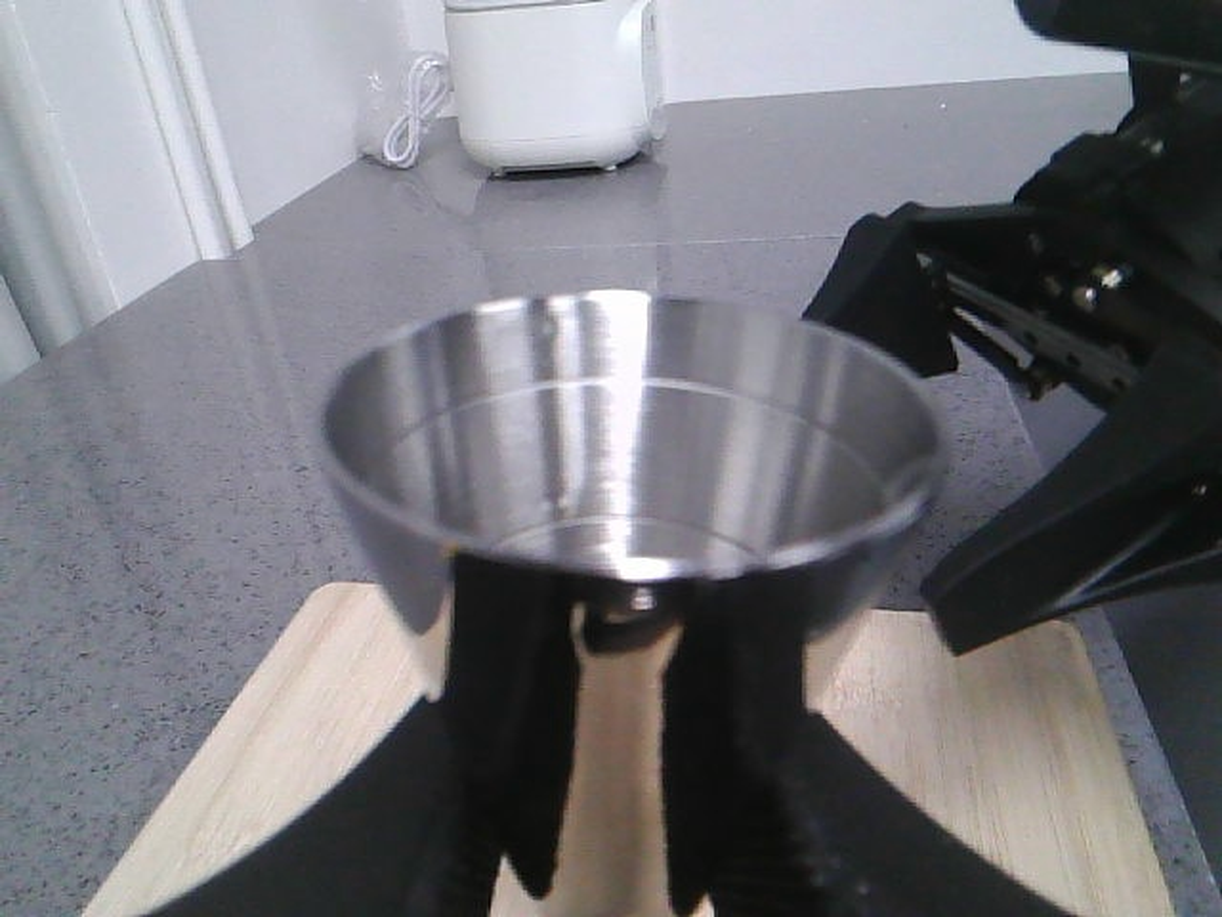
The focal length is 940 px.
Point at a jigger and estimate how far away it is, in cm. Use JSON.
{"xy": [631, 507], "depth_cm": 13.0}
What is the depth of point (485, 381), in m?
0.12
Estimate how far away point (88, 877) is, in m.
0.28
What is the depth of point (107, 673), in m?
0.37
